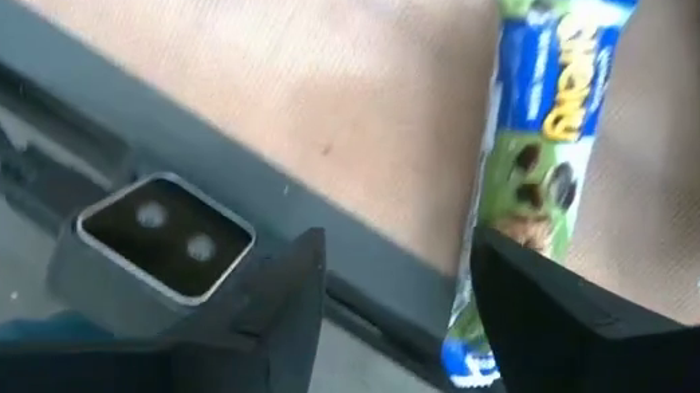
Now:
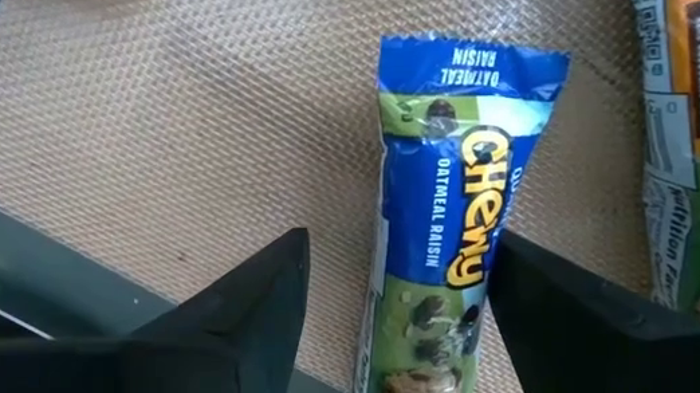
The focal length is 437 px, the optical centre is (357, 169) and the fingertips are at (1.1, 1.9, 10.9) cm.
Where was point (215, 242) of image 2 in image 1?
[354, 137]
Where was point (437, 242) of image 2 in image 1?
[537, 99]
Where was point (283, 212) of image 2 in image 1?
[411, 109]
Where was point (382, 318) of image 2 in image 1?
[491, 169]
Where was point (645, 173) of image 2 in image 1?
out of view
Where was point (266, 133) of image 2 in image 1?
[401, 44]
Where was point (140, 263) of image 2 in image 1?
[291, 157]
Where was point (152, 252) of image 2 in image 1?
[302, 147]
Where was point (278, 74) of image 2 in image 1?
out of view
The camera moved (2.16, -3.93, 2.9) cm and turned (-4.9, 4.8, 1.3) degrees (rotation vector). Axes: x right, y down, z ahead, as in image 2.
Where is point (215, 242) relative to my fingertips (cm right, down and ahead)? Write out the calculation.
Match in image 1: (354, 137)
Lens distortion: small
Without the rotation = (354, 137) rotated by (4.9, -4.8, -1.3) degrees = (316, 99)
Shift in y = 99 - 242 = -143 px
Pixels from centre = 99 - 169 = -70 px
Depth = (focal length * move down - pixels from centre * move ahead) / shift = (437 * (-3.93) - (-70) * 2.9) / (-143) = (-1717.41 - (-203)) / (-143) = -1514.41 / (-143) = 10.6 cm
Right of the camera = (x - centre x) * depth / focal length = (215 - 357) * 10.6 / 437 = -3.4 cm
Down from the camera = (y - centre y) * depth / focal length = (242 - 169) * 10.6 / 437 = 1.8 cm
Offset = (right, down, depth) - fingertips = (-3.4, 1.8, 10.6) - (1.1, 1.9, 10.9) = (-4.5, -0.1, -0.3) cm
If I closed now, would that point be between the fingertips? maybe
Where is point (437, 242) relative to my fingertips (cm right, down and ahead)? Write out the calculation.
Match in image 1: (537, 99)
Lens distortion: small
Without the rotation = (537, 99) rotated by (4.9, -4.8, -1.3) degrees = (496, 59)
Shift in y = 59 - 242 = -183 px
Pixels from centre = 59 - 169 = -110 px
Depth = (focal length * move down - pixels from centre * move ahead) / shift = (437 * (-3.93) - (-110) * 2.9) / (-183) = (-1717.41 - (-319)) / (-183) = -1398.41 / (-183) = 7.6 cm
Right of the camera = (x - centre x) * depth / focal length = (437 - 357) * 7.6 / 437 = 1.4 cm
Down from the camera = (y - centre y) * depth / focal length = (242 - 169) * 7.6 / 437 = 1.3 cm
Offset = (right, down, depth) - fingertips = (1.4, 1.3, 7.6) - (1.1, 1.9, 10.9) = (0.3, -0.6, -3.3) cm
If I closed now, would that point be between the fingertips? maybe
